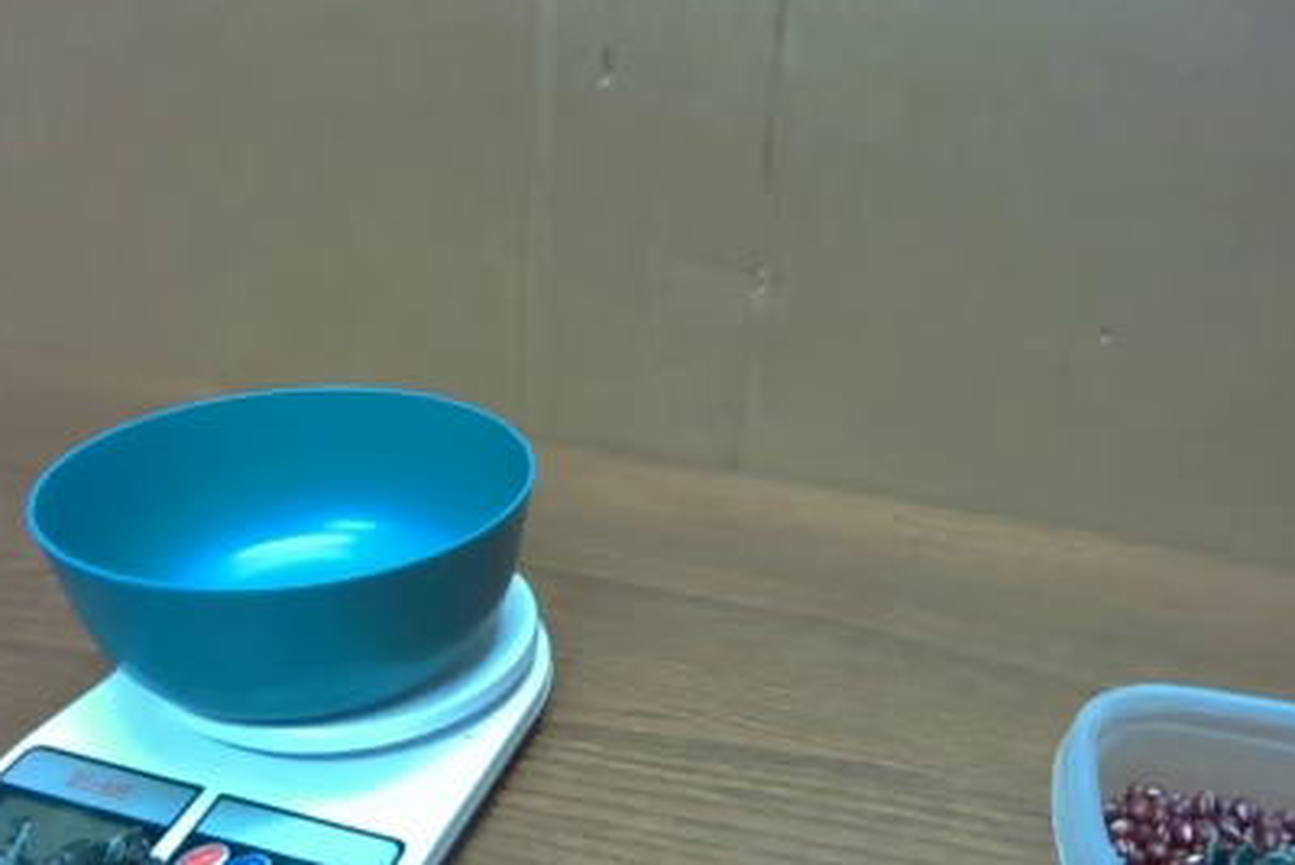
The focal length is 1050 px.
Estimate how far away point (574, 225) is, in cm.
63.3
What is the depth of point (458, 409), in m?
0.439
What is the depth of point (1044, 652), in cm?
48.4
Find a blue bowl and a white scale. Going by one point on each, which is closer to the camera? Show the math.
Blue bowl: pixel (280, 529), depth ≈ 44.4 cm
White scale: pixel (302, 821), depth ≈ 32.9 cm
Compare the depths: 32.9 < 44.4
Closer: white scale
